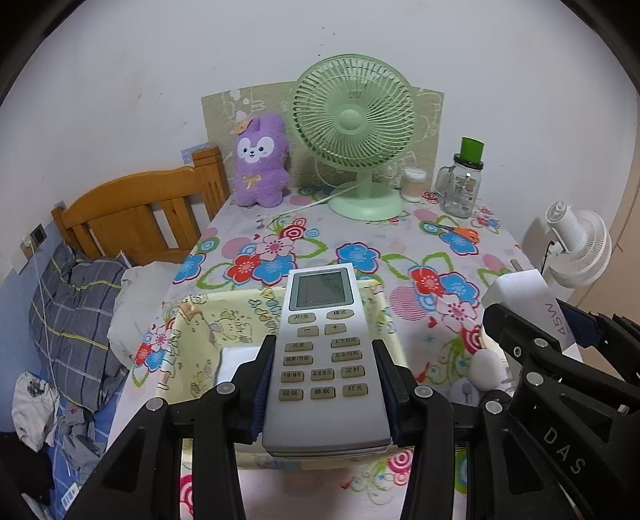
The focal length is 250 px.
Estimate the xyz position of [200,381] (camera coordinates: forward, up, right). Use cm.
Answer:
(20.7, -10.0, -12.0)

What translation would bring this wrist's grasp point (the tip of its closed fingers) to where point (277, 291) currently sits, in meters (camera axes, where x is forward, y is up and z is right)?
(0.094, 0.024, -0.042)

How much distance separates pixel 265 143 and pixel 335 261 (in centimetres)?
31.4

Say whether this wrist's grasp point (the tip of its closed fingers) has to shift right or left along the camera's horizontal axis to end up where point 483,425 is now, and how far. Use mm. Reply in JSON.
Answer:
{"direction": "right", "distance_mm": 51}

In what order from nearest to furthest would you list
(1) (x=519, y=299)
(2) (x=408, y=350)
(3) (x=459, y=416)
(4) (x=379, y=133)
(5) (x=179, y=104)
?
(3) (x=459, y=416)
(1) (x=519, y=299)
(2) (x=408, y=350)
(4) (x=379, y=133)
(5) (x=179, y=104)

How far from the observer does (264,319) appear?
241mm

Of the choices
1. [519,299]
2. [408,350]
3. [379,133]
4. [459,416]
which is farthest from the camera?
[379,133]

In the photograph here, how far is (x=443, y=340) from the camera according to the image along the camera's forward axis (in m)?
0.28

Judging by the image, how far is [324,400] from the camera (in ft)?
0.26

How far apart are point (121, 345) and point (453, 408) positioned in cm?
57.0

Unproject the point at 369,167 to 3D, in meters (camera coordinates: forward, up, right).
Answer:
(0.403, 0.200, 0.083)

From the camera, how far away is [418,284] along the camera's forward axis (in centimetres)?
35.3

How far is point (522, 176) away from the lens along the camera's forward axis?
1.701ft

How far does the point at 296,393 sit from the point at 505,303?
0.371 feet

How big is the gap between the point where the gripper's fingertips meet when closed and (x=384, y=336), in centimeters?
8.3

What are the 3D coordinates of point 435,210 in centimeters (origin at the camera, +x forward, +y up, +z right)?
(51.8, 16.2, 26.6)

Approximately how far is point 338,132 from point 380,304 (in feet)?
0.93

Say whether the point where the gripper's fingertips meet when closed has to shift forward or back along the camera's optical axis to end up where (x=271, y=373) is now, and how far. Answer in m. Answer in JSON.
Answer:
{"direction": "back", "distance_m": 0.037}

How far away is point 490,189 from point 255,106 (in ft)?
2.25

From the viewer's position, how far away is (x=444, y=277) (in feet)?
1.19

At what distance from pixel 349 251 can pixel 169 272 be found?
0.41 m

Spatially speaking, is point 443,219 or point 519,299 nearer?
point 519,299

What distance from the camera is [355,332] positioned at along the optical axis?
108 mm

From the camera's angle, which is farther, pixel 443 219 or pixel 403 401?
pixel 443 219

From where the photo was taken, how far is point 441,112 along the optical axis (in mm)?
446

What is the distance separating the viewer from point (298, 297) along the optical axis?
0.14m

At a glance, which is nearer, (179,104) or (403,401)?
(403,401)
